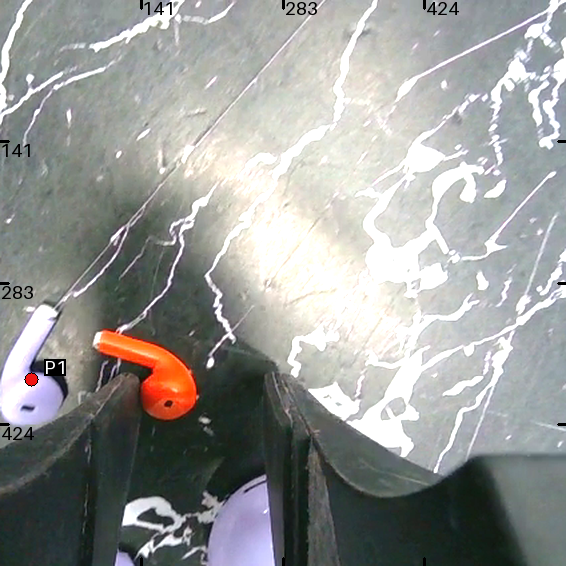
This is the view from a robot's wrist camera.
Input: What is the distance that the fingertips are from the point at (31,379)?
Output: Distance is 4.6cm.
